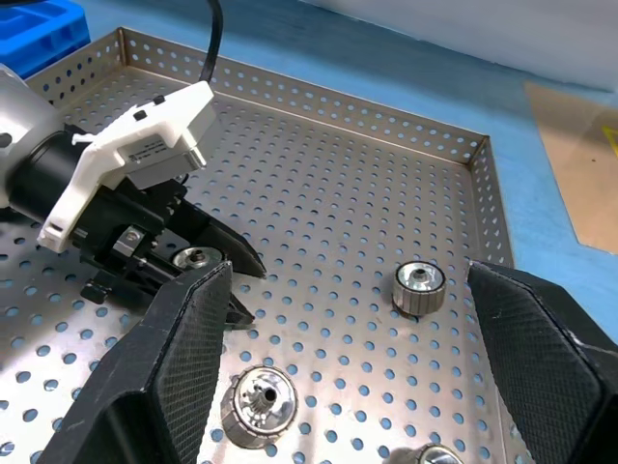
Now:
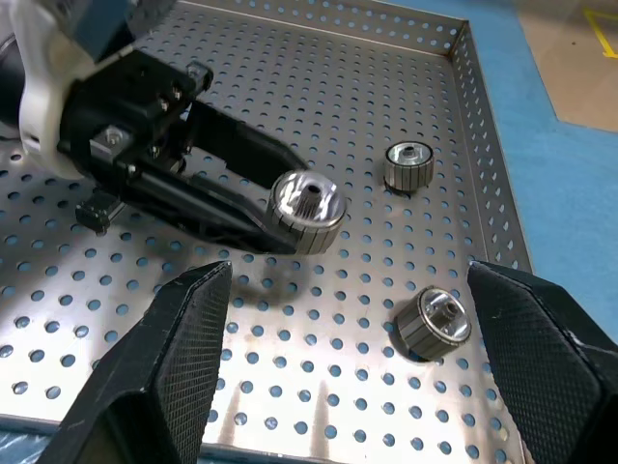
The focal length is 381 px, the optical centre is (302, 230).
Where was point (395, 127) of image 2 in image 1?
[408, 238]
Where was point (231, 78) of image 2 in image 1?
[249, 172]
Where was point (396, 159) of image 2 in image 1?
[406, 282]
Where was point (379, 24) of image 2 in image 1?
[402, 130]
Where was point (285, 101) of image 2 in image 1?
[299, 201]
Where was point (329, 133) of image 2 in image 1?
[340, 240]
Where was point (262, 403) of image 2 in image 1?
out of view
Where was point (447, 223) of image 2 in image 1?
[456, 355]
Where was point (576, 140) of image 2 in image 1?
[598, 267]
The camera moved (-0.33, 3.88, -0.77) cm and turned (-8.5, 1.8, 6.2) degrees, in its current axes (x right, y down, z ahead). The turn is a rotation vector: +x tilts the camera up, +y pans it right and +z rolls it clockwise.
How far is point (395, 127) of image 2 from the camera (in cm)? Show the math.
In image 1: (408, 238)
Lens distortion: small
Corrected for the turn = (408, 238) rotated by (8.5, -1.8, -6.2) degrees = (393, 171)
Shift in y = 171 - 127 = 44 px
Pixels from centre = 171 - 230 = -59 px
Depth = (focal length · move down - pixels from centre · move ahead) / shift = (381 · 3.88 - (-59) · (-0.77)) / 44 = (1478.28 - 45.43) / 44 = 1432.85 / 44 = 32.6 cm
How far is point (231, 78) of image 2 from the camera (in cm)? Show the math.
In image 1: (249, 172)
Lens distortion: small
Corrected for the turn = (249, 172) rotated by (8.5, -1.8, -6.2) degrees = (225, 119)
Shift in y = 119 - 78 = 41 px
Pixels from centre = 119 - 230 = -111 px
Depth = (focal length · move down - pixels from centre · move ahead) / shift = (381 · 3.88 - (-111) · (-0.77)) / 41 = (1478.28 - 85.47) / 41 = 1392.81 / 41 = 34.0 cm
